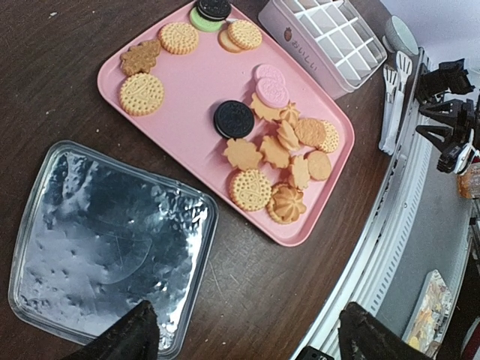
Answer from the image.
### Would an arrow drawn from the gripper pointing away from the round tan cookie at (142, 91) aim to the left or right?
right

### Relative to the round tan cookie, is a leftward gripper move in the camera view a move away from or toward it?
toward

